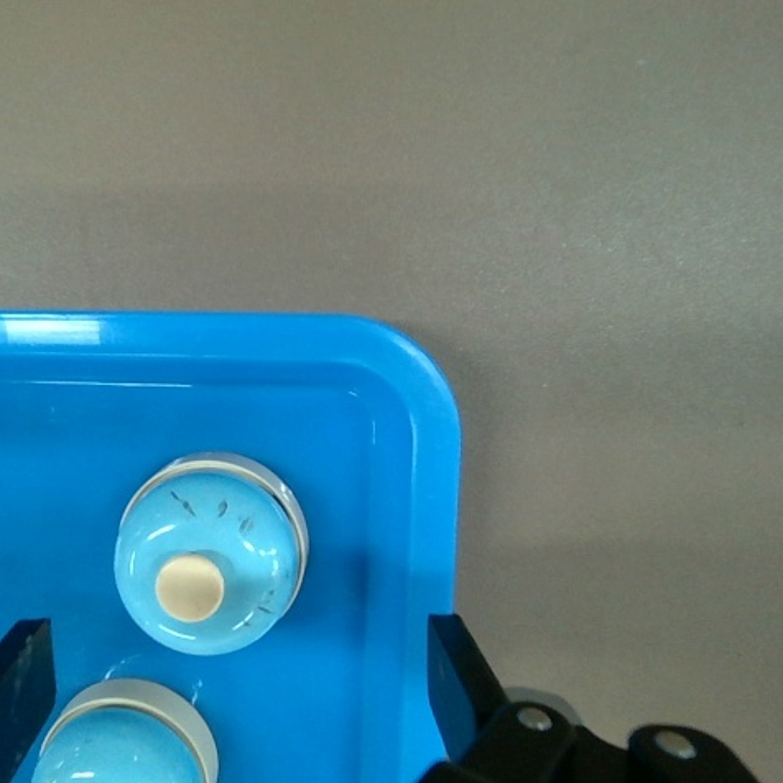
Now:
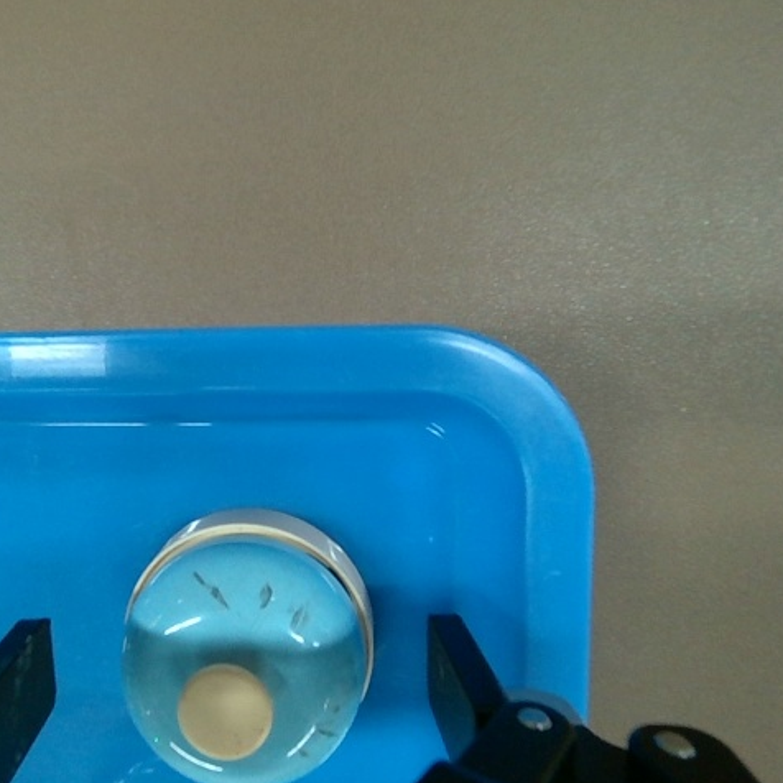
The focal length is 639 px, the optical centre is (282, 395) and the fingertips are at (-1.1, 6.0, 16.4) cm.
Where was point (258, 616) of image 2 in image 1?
[216, 522]
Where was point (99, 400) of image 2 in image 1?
[103, 364]
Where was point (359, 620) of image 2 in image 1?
[293, 535]
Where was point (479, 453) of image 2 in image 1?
[387, 414]
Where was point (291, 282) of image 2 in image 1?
[254, 278]
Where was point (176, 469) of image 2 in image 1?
[163, 420]
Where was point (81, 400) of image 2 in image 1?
[88, 364]
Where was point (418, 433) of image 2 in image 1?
[343, 398]
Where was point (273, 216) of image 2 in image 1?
[241, 227]
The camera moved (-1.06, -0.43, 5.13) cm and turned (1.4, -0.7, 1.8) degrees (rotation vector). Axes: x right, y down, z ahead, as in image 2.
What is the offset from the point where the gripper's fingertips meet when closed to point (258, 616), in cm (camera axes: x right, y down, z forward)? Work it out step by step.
In image 1: (216, 522)
Lens distortion: small
Corrected for the turn = (216, 522) rotated by (-1.4, 0.7, -1.8) degrees = (228, 540)
Shift in y = 540 − 616 = -76 px
Pixels from centre = 540 − 395 = 145 px
Depth = (focal length × move down − pixels from centre × move ahead) / shift = (639 × (-0.43) − 145 × 5.13) / (-76) = (-274.77 − 743.85) / (-76) = -1018.62 / (-76) = 13.4 cm
Right of the camera = (x − centre x) × depth / focal length = (258 − 282) × 13.4 / 639 = -0.5 cm
Down from the camera = (y − centre y) × depth / focal length = (616 − 395) × 13.4 / 639 = 4.6 cm
From the fingertips = (right, down, depth) − fingertips = (-0.5, 4.6, 13.4) − (-1.1, 6.0, 16.4) = (0.6, -1.4, -3.0) cm
Between the fingers? maybe
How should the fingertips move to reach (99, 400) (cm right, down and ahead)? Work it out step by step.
In image 1: (103, 364)
Lens distortion: small
Corrected for the turn = (103, 364) rotated by (-1.4, 0.7, -1.8) degrees = (111, 385)
Shift in y = 385 − 400 = -15 px
Pixels from centre = 385 − 395 = -10 px
Depth = (focal length × move down − pixels from centre × move ahead) / shift = (639 × (-0.43) − (-10) × 5.13) / (-15) = (-274.77 − (-51.3)) / (-15) = -223.47 / (-15) = 14.9 cm
Right of the camera = (x − centre x) × depth / focal length = (99 − 282) × 14.9 / 639 = -4.3 cm
Down from the camera = (y − centre y) × depth / focal length = (400 − 395) × 14.9 / 639 = 0.1 cm
From the fingertips = (right, down, depth) − fingertips = (-4.3, 0.1, 14.9) − (-1.1, 6.0, 16.4) = (-3.2, -5.9, -1.5) cm
Between the fingers? no
